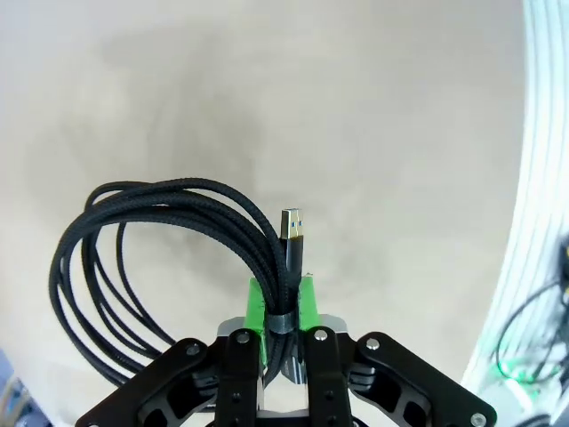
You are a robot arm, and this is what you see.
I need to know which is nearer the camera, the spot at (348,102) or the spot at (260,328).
The spot at (260,328)
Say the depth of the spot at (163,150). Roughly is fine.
Around 20 centimetres
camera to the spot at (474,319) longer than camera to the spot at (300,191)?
Yes
